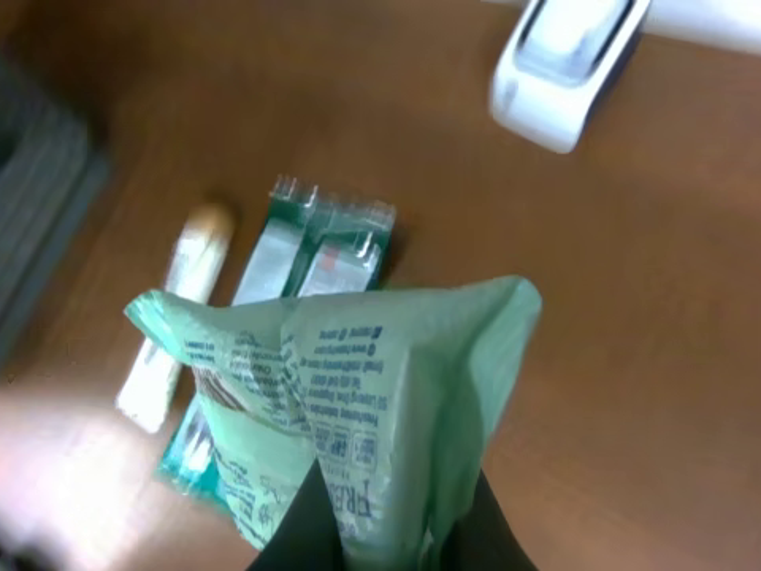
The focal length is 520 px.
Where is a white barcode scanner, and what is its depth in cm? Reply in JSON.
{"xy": [573, 38], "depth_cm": 41.9}
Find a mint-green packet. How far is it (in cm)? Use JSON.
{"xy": [403, 386], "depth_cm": 6.8}
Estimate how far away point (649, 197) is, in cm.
44.2
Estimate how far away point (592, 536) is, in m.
0.387
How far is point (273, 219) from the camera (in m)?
0.531
